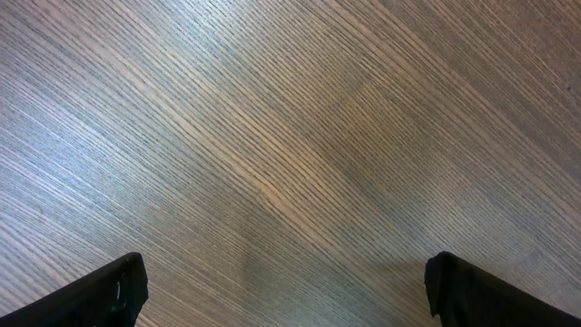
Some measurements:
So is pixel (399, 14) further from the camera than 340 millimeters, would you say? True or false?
false
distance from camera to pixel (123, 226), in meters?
roughly 0.19 meters
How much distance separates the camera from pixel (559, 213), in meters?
roughly 0.19 meters
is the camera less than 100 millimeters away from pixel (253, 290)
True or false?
false
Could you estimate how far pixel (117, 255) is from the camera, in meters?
roughly 0.20 meters
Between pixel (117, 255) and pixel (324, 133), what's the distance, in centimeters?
roughly 16 centimeters
